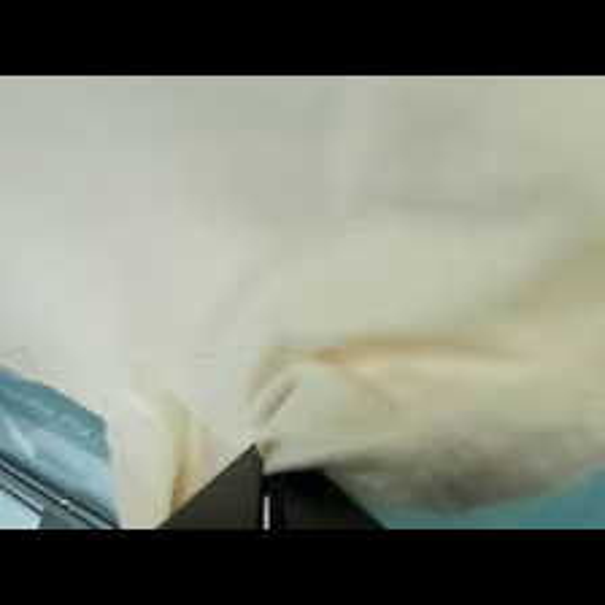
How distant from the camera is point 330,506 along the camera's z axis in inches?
5.59
